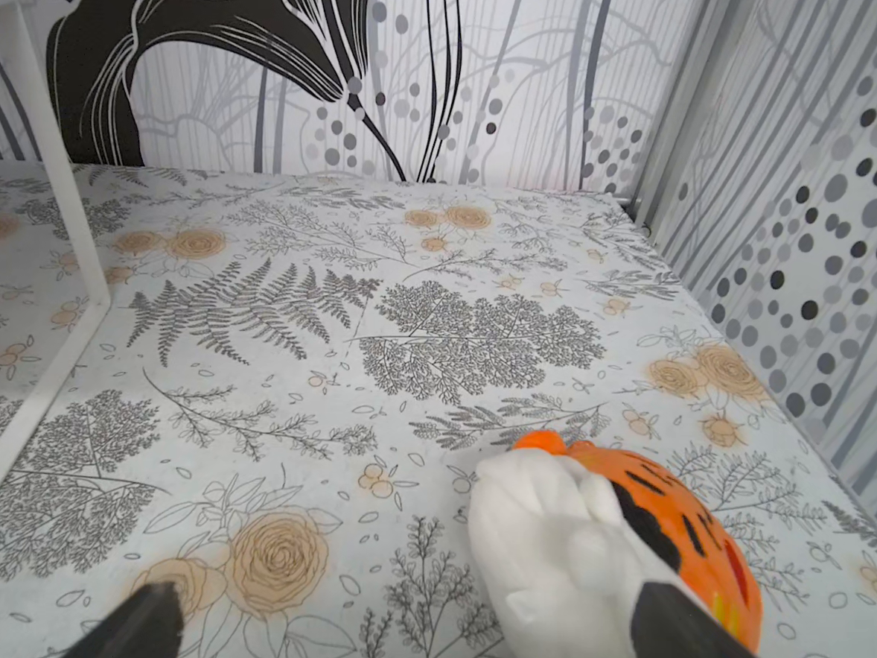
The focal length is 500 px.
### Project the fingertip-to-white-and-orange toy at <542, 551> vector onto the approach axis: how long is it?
4 centimetres.

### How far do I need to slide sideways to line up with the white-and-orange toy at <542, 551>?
4 centimetres to the right, roughly.

